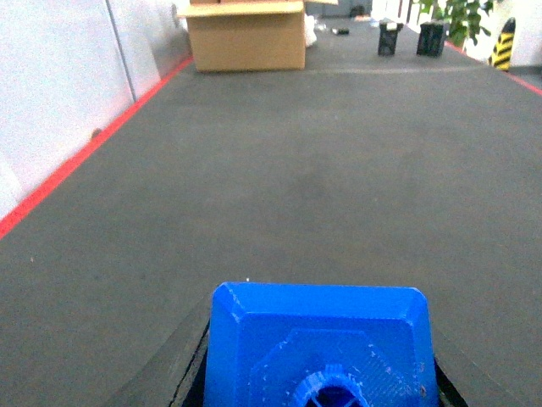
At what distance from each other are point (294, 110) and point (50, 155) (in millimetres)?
633

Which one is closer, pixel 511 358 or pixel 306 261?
pixel 511 358

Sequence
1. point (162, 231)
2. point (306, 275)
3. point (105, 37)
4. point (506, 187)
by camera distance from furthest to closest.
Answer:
point (105, 37)
point (506, 187)
point (162, 231)
point (306, 275)

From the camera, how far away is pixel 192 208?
0.618 metres

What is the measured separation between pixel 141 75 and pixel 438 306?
119.6 cm

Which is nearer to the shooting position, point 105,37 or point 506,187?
point 506,187

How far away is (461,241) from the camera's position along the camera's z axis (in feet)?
1.701

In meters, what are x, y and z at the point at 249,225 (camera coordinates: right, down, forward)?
(-0.050, 0.022, 0.568)

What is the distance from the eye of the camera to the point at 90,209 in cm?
63.3

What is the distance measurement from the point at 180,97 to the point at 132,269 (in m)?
0.827

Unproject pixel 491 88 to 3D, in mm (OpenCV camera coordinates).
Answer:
(695, -409, 1110)

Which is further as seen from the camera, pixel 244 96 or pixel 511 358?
pixel 244 96

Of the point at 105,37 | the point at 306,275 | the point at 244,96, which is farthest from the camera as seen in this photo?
the point at 244,96

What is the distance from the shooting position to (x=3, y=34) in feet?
2.086

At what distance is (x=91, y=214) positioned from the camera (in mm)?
617

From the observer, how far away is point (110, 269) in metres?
0.500

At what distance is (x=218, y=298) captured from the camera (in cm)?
7.3

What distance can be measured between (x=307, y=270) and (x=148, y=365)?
41.7 centimetres

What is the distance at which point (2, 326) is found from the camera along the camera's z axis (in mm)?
425

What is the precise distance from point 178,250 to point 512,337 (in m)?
0.451

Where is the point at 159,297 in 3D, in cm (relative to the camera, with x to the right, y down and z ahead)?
(-15.9, 11.2, 45.4)

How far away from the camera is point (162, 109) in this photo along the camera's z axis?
1070 millimetres

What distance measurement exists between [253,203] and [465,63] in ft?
4.092
